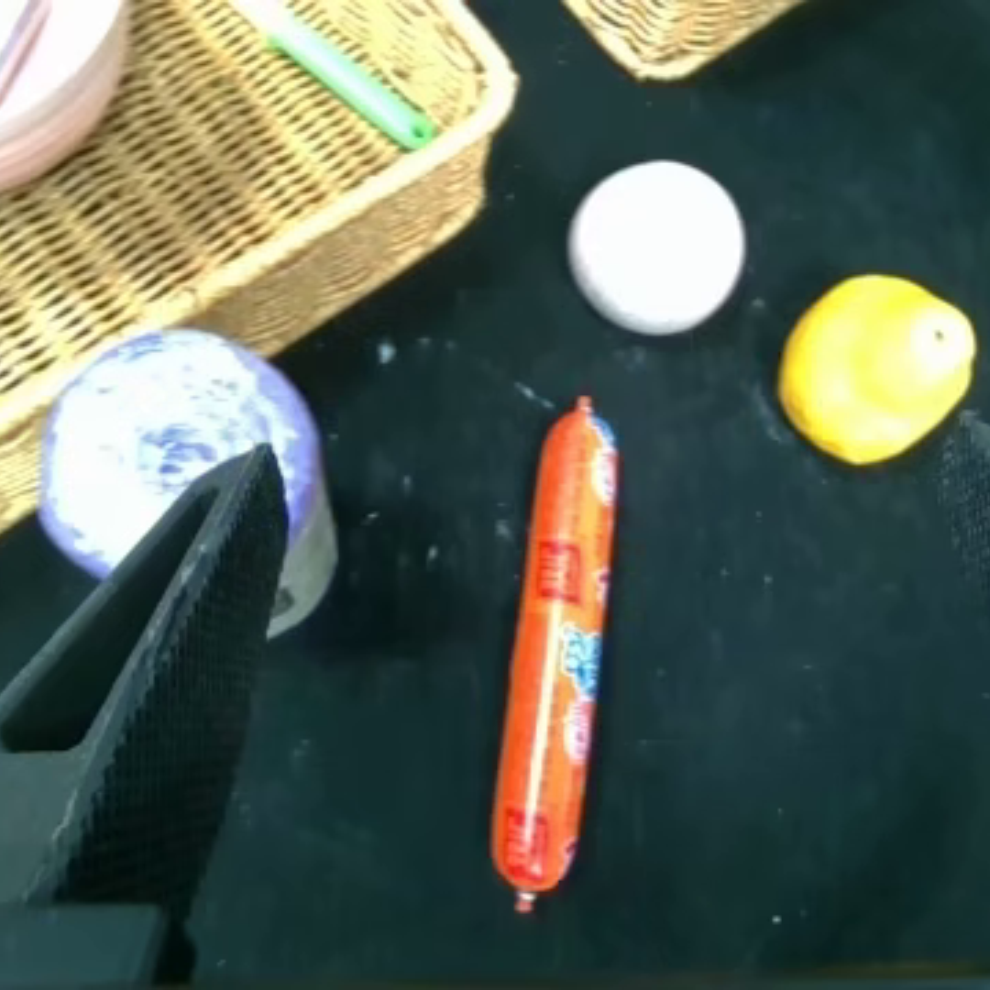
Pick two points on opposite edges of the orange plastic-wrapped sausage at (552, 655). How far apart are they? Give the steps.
Actual size ≈ 2.8 cm
Edge pixels: (516, 651), (598, 661)
Size in pixels = √((598 − 516)² + (661 − 651)²) = 83 px
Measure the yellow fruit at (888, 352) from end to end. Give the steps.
Actual size ≈ 7.0 cm
Edge pixels: (807, 434), (941, 300)
Size in pixels = √((941 − 807)² + (434 − 300)²) = 190 px
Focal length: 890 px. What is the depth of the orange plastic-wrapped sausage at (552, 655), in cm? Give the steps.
Distance from the camera = focal length × actual size ÷ size in pixels = 890 × 2.8 ÷ 83 = 30.0 cm
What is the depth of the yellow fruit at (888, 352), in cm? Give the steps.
Distance from the camera = focal length × actual size ÷ size in pixels = 890 × 7.0 ÷ 190 = 32.8 cm
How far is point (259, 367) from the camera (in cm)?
21.3
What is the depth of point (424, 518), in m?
0.329
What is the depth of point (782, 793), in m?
0.329
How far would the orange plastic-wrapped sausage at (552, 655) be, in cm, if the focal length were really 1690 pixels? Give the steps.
Distance from the camera = focal length × actual size ÷ size in pixels = 1690 × 2.8 ÷ 83 = 57.0 cm
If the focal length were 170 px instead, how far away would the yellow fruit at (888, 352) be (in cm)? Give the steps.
Distance from the camera = focal length × actual size ÷ size in pixels = 170 × 7.0 ÷ 190 = 6.3 cm
